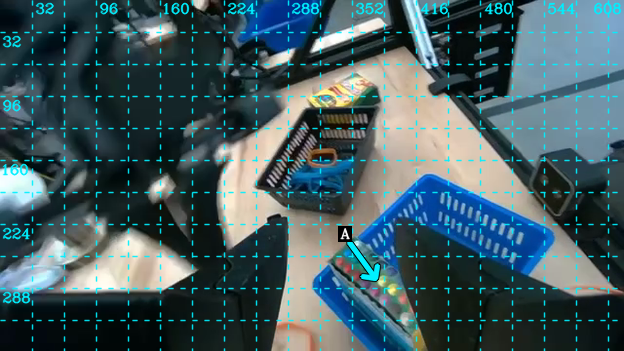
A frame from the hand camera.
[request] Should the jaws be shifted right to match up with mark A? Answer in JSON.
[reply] {"estimate": true}
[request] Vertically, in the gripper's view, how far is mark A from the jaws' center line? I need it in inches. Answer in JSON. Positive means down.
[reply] {"down_in": 2.8}
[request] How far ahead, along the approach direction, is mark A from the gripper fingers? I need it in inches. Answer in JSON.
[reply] {"estimate_in": 2.7}
